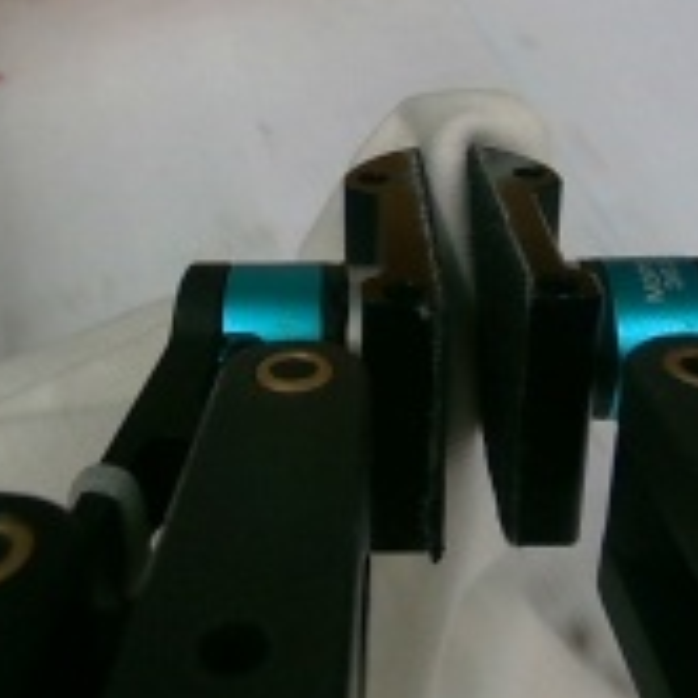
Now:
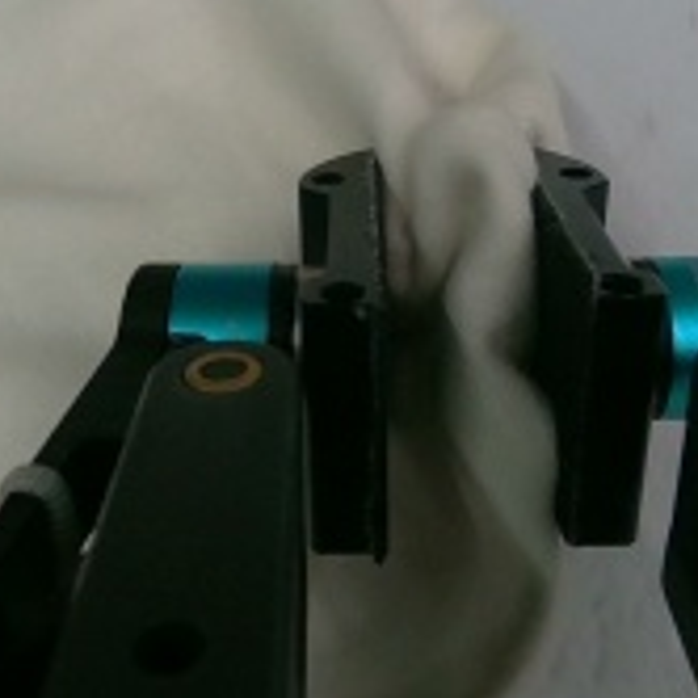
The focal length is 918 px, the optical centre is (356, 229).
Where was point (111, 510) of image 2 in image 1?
on the gripper
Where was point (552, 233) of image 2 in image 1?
on the gripper
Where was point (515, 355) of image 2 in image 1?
moved
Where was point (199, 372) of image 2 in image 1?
on the gripper
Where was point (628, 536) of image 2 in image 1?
on the gripper
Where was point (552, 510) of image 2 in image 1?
on the gripper
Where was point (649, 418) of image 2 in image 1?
on the gripper
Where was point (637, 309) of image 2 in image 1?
on the gripper
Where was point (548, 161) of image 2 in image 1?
on the gripper
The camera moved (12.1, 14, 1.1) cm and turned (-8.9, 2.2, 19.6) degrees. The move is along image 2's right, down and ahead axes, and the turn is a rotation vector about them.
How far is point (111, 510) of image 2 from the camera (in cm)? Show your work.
In image 1: it moves with the camera, so can't triangulate
Depth: about 5.6 cm
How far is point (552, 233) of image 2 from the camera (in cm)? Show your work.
In image 1: it moves with the camera, so can't triangulate
Depth: about 9.0 cm
